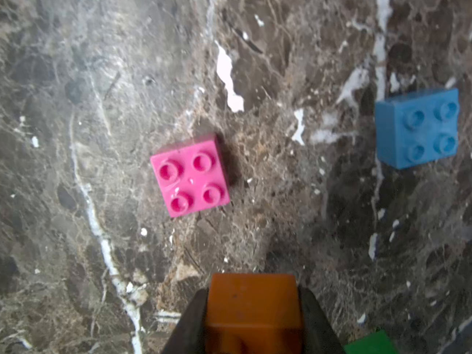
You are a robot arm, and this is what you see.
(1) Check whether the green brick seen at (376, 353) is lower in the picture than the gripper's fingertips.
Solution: yep
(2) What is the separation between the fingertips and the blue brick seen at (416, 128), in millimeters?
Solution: 107
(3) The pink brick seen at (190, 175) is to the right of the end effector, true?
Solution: nope
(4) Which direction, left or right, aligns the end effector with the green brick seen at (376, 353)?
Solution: right
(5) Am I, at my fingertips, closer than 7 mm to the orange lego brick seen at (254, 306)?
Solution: nope
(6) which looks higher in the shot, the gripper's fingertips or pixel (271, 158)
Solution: pixel (271, 158)
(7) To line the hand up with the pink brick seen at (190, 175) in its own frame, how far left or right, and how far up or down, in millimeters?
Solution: left by 29; up by 29
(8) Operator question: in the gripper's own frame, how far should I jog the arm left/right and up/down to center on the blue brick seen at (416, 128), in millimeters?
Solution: right by 81; up by 48
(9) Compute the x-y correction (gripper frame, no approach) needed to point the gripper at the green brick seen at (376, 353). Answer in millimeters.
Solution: right by 90; down by 104
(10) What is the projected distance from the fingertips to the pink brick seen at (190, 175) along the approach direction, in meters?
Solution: 0.042
